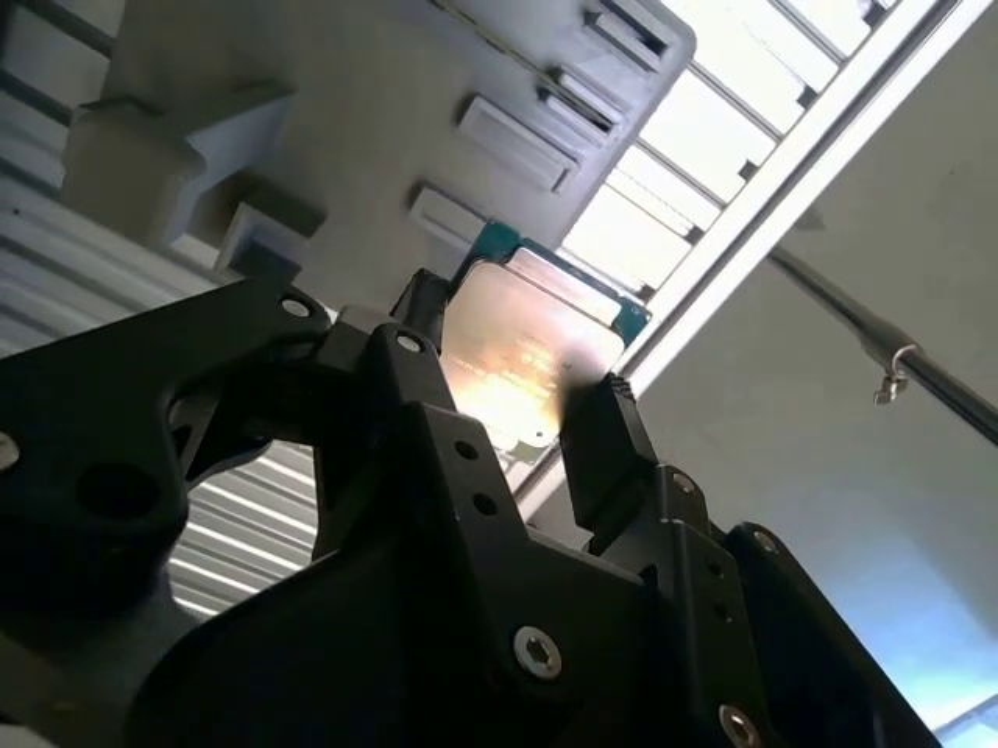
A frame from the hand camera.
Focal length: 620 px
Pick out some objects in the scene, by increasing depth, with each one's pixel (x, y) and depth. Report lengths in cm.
1. grey plastic panel: [610, 27], 24.8 cm
2. grey plastic panel: [593, 131], 26.9 cm
3. grey plastic panel: [35, 52], 27.2 cm
4. grey plastic panel: [384, 88], 27.8 cm
5. grey plastic panel: [512, 144], 28.6 cm
6. grey plastic panel: [435, 212], 29.8 cm
7. grey plastic panel: [270, 231], 30.9 cm
8. grey metal pipe: [902, 359], 46.0 cm

